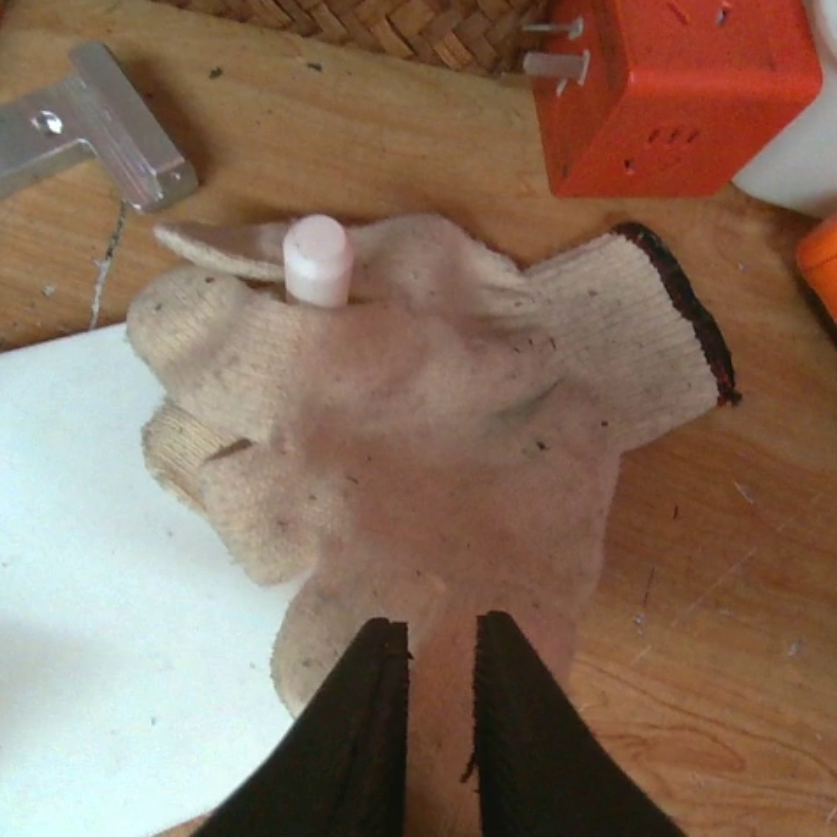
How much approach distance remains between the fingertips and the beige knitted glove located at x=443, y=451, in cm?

Around 7.7 centimetres

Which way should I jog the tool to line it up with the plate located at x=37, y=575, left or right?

Left

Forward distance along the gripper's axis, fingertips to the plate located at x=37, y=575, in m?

Around 0.052 metres

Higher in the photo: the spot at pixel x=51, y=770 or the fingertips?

The fingertips

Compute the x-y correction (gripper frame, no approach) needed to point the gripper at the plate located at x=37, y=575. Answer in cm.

Left 9.6 centimetres / down 3.4 centimetres

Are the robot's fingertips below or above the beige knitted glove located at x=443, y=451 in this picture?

Below

